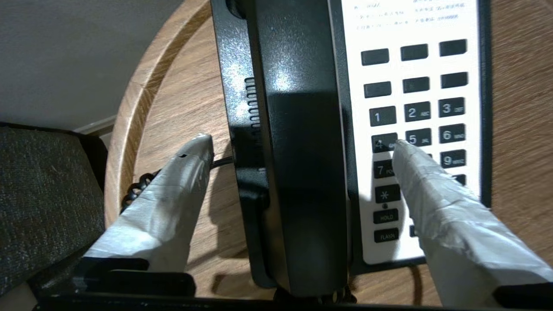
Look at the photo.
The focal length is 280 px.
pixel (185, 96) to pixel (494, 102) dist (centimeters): 24.2
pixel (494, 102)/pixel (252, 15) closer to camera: pixel (252, 15)
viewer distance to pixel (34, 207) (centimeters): 47.2
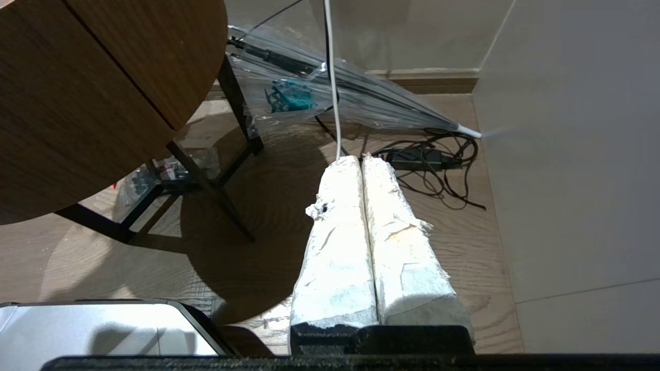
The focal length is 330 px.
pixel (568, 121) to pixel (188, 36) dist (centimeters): 51.4
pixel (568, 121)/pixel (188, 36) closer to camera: pixel (188, 36)
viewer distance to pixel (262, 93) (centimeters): 69.1
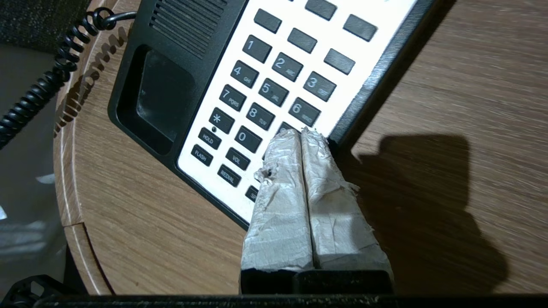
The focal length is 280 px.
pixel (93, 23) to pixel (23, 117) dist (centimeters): 9.5
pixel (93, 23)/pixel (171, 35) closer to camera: pixel (171, 35)
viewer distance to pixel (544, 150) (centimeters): 12.5
